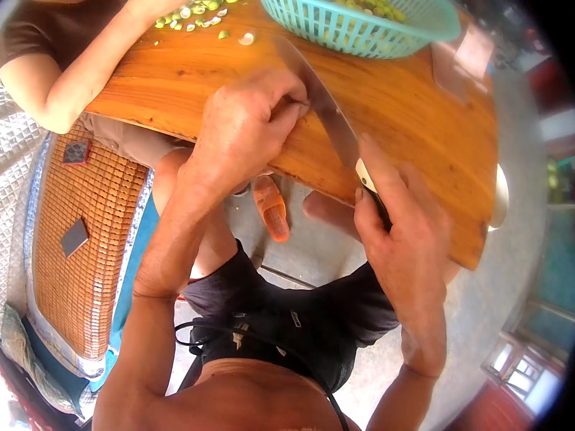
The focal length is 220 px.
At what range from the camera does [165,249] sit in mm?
215

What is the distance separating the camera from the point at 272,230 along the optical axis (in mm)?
850

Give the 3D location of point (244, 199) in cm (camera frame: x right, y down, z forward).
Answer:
(-17.1, -6.3, 86.6)

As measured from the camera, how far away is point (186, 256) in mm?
242

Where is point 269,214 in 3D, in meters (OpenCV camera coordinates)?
(-0.069, -0.005, 0.849)

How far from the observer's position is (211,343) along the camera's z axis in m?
0.37

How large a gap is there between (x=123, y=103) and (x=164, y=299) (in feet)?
0.95

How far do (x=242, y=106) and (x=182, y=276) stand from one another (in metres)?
0.23

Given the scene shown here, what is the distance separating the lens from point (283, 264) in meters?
0.88

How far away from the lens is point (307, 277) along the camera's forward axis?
0.88 m

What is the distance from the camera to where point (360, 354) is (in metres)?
0.90

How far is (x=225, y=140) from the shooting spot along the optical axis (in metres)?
0.16

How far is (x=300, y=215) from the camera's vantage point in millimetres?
875

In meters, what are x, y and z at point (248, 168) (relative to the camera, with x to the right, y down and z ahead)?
(-0.033, -0.039, 0.181)
